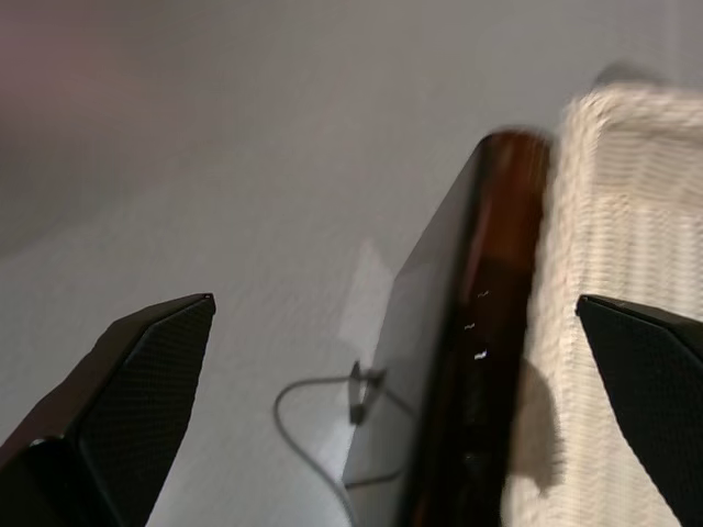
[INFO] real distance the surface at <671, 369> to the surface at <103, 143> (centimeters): 88.5
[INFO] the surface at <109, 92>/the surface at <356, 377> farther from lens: surface at <109, 92>
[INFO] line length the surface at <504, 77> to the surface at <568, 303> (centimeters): 65.1
